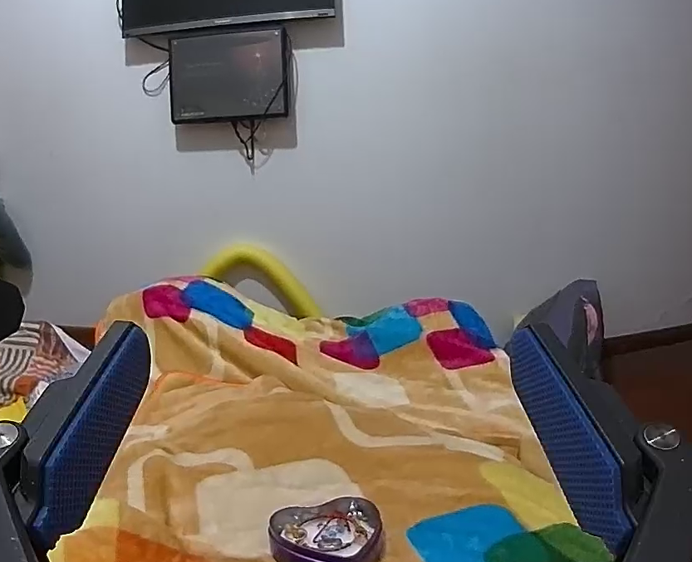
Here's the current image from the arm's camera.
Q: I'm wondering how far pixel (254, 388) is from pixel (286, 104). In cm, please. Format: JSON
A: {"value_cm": 106.0}
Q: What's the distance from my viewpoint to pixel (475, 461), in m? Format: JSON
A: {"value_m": 0.549}
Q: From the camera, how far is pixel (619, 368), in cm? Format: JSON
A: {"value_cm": 179.2}
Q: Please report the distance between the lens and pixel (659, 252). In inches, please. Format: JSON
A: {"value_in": 69.0}
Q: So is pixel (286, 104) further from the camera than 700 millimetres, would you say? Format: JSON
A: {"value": true}
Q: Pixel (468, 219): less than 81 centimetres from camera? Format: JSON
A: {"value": false}
